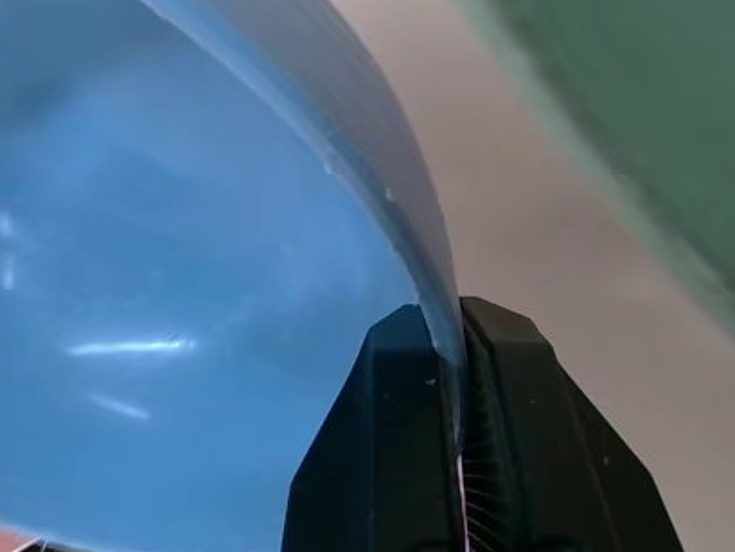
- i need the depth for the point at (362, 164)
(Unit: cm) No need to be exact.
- 6 cm
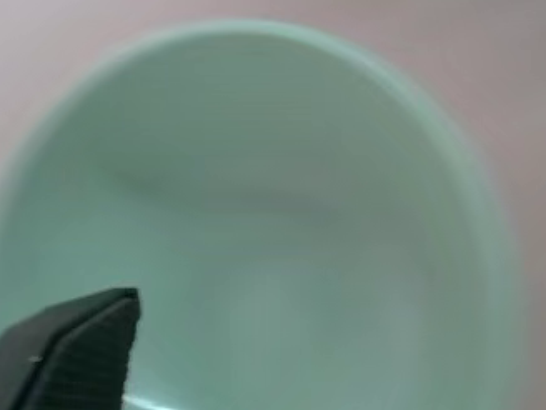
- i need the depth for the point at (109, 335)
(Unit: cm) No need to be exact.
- 9 cm
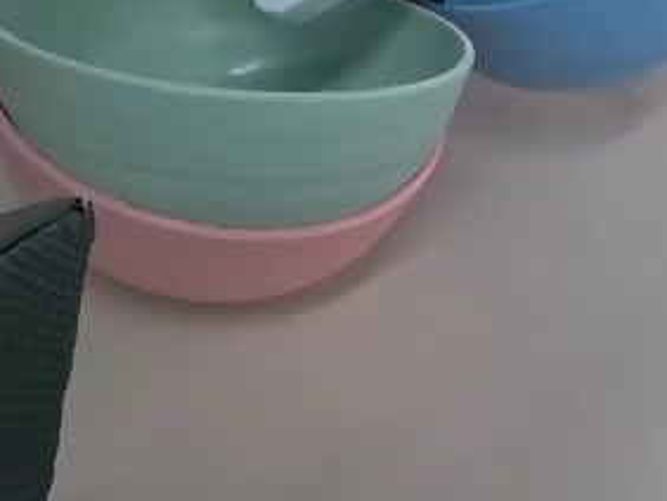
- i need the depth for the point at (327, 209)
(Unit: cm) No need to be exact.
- 23 cm
